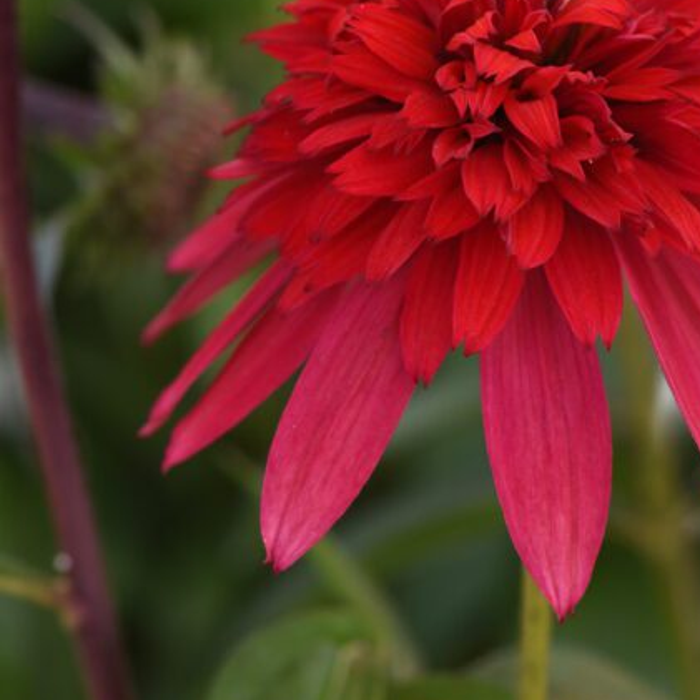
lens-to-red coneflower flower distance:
251 mm
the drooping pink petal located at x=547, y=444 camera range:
249 mm
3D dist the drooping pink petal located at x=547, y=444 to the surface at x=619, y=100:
39 mm
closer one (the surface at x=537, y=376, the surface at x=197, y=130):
The surface at x=537, y=376
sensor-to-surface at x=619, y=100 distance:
263 mm
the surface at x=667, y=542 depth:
403 mm
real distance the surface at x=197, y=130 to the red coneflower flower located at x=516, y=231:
131 mm
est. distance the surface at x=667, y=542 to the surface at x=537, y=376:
154 mm
